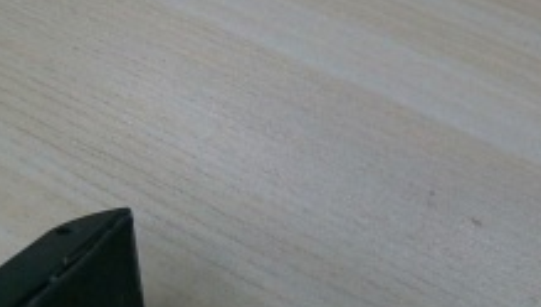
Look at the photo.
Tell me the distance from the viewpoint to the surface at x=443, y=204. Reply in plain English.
The scene depth at the surface at x=443, y=204 is 10.5 centimeters.
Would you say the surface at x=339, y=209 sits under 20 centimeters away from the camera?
Yep.
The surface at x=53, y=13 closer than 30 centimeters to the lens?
Yep.
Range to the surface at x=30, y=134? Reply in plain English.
The distance from the camera to the surface at x=30, y=134 is 12.6 centimeters.
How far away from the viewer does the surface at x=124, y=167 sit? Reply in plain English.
The distance from the camera to the surface at x=124, y=167 is 11.9 centimeters.
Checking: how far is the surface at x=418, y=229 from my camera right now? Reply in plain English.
In this image, the depth of the surface at x=418, y=229 is roughly 10.3 centimeters.
